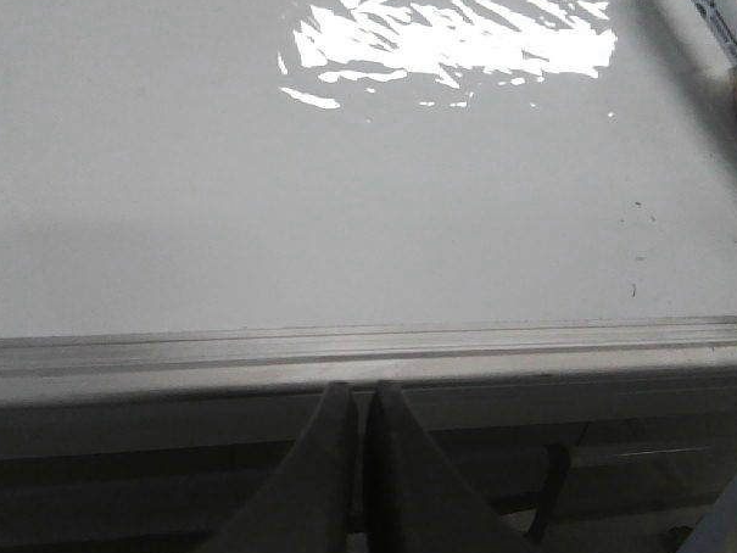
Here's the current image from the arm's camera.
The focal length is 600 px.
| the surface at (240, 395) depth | 7.0 in |
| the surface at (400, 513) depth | 2.9 in |
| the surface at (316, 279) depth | 7.5 in |
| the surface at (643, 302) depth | 8.3 in |
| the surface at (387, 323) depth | 7.5 in |
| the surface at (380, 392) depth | 4.3 in |
